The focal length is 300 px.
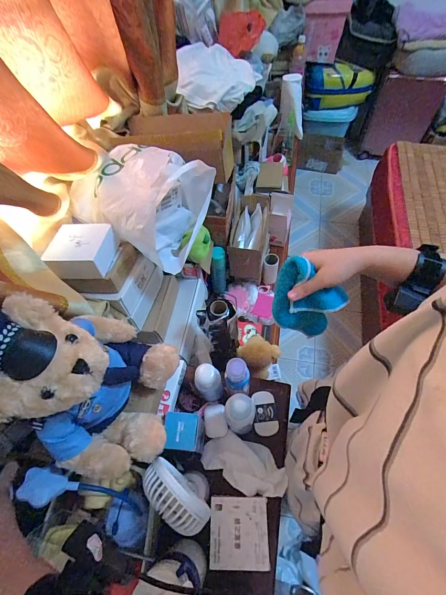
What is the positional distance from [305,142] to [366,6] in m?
0.659

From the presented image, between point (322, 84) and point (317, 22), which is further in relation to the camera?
point (322, 84)

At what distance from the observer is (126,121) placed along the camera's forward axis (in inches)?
30.39

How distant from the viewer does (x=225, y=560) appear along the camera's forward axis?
448 millimetres

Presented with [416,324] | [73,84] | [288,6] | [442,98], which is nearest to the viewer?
[416,324]

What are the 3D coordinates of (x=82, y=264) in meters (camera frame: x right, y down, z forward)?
(-0.239, -0.056, 0.503)

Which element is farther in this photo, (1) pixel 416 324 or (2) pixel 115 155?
(2) pixel 115 155

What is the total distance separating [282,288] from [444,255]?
0.709ft

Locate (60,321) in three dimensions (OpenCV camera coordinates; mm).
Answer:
(-168, 25, 306)

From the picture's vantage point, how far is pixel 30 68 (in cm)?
45.3

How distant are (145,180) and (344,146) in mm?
1948

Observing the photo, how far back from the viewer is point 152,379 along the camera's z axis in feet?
1.402

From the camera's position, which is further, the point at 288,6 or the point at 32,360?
the point at 288,6

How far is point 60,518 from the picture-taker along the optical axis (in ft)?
1.391

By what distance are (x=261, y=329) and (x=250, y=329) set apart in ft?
0.100

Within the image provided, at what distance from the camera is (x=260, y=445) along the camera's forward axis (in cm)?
55.2

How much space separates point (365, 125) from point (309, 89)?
0.469m

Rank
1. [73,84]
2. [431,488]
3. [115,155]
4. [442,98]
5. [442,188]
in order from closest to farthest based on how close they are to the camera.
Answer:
[431,488], [73,84], [115,155], [442,188], [442,98]

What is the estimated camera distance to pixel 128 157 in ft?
2.041

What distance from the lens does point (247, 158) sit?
1089 millimetres

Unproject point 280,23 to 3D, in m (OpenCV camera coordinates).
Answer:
(0.268, -1.265, 1.369)

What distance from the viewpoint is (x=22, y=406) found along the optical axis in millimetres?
273

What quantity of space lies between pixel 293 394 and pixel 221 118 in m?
1.116
